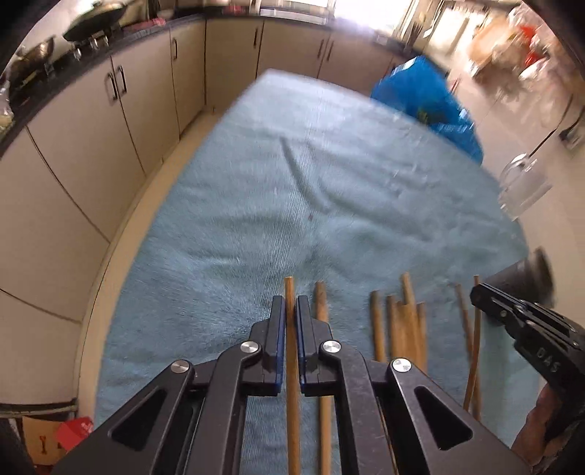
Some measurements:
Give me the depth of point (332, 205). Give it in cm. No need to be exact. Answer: 22 centimetres
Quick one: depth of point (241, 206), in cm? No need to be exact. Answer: 19 centimetres
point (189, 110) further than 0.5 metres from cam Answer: yep
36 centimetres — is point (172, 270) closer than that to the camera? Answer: yep
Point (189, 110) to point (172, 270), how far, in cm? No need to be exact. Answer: 143 centimetres
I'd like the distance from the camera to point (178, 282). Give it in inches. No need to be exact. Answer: 6 inches
